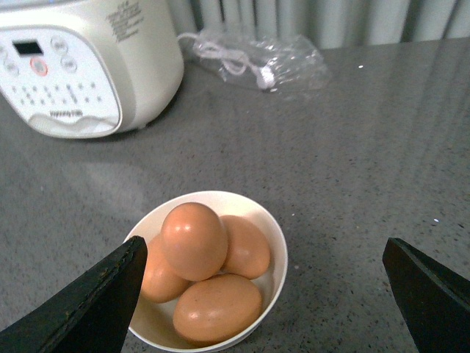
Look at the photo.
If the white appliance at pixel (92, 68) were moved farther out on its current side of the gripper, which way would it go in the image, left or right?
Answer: Left.
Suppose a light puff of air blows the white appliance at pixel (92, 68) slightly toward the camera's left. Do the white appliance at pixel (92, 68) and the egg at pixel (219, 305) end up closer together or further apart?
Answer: Further apart.
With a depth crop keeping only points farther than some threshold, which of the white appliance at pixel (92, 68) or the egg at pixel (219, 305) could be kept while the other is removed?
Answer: The white appliance.
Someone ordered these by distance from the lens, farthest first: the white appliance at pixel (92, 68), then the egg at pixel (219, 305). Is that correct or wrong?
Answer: Correct.
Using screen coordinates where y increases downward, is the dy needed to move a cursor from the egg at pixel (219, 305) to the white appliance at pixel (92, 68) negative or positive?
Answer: Negative.
